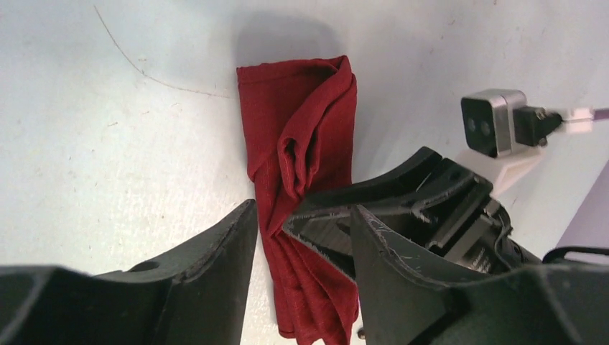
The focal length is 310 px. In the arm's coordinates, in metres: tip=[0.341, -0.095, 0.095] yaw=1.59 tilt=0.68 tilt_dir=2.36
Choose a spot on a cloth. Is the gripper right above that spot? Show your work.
Cloth: pixel (296, 93)
Going straight down, the gripper lands at: (248, 160)
Gap right in the image ≈ 0.034 m
Gap up in the image ≈ 0.042 m
Image right, in the arm's axes = (cos(yaw), sin(yaw)) = (cos(1.59), sin(1.59)) = (-0.019, 1.000)
Image up, in the arm's axes = (-sin(yaw), cos(yaw)) = (-1.000, -0.019)
Move = gap right × image right + gap up × image up = 0.034 × (-0.019, 1.000) + 0.042 × (-1.000, -0.019) = (-0.043, 0.033) m
New position = tip + move = (0.341, -0.095) + (-0.043, 0.033) = (0.298, -0.062) m
Length of the move = √((-0.043)² + 0.033²) = 0.054 m
Lined up (within 0.02 m)? 0.054 ≥ 0.02, so no
